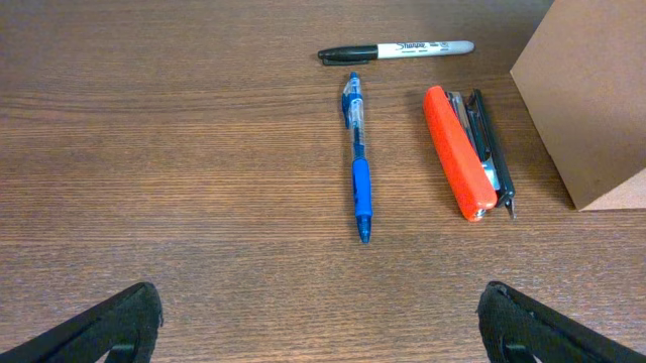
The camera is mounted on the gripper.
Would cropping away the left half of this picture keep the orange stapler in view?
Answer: yes
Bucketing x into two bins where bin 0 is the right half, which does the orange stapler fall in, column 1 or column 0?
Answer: column 0
